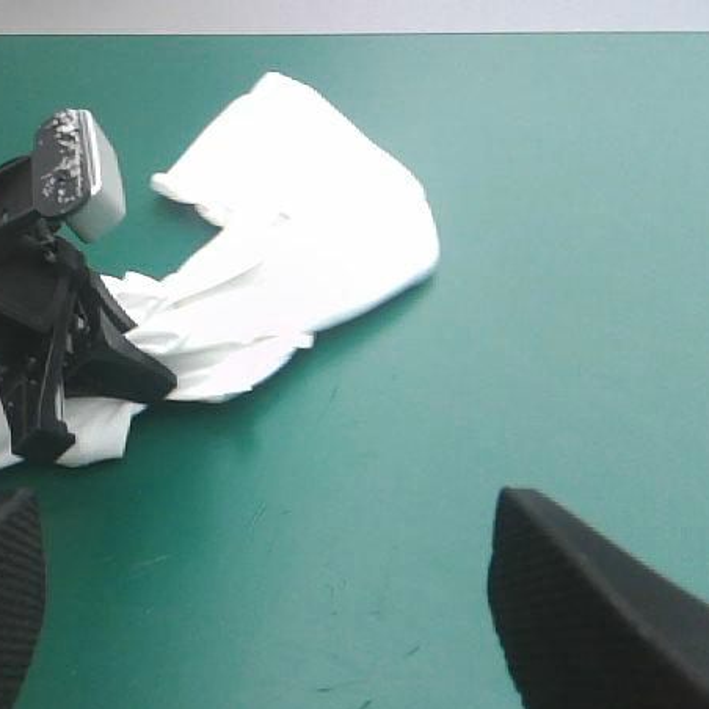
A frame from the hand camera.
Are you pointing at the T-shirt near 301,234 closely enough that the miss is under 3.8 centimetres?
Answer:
no
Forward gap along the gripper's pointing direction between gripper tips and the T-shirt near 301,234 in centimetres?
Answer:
Something like 40.6 centimetres.
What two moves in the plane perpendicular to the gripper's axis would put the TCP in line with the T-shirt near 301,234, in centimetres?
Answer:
It's 3.0 centimetres to the right and 4.4 centimetres down.
